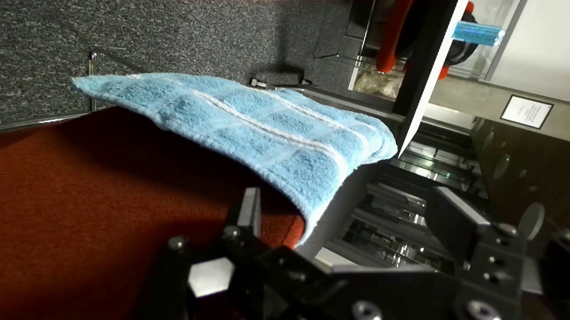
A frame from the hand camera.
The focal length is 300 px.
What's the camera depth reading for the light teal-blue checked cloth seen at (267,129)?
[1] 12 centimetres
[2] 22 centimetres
[2] 22 centimetres
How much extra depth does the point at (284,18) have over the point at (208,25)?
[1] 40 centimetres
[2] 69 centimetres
[1] 40 centimetres
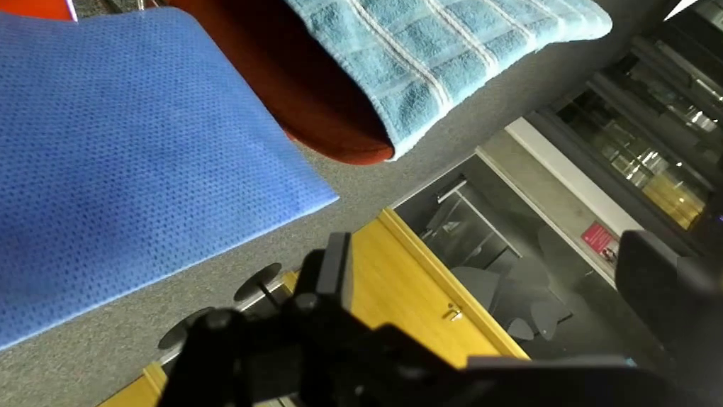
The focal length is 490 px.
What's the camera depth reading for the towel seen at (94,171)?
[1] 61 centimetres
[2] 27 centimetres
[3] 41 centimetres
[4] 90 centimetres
[2] 27 centimetres
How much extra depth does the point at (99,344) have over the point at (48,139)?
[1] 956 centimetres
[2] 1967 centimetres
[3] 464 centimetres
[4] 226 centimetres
[4] 226 centimetres
